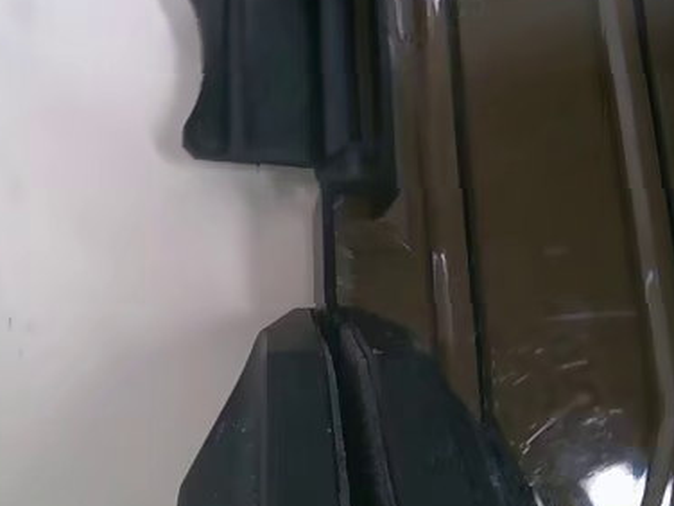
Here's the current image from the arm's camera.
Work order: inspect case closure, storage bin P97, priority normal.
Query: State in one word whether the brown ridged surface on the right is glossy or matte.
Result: Glossy
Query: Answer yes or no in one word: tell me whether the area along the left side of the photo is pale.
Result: Yes
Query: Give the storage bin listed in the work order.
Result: Bin P97
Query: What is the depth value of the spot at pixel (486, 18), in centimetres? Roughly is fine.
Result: about 12 centimetres
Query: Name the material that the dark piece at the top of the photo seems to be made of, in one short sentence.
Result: It seems to be made of plastic.
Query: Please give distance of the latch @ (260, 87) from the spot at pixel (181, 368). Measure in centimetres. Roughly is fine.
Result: about 4 centimetres
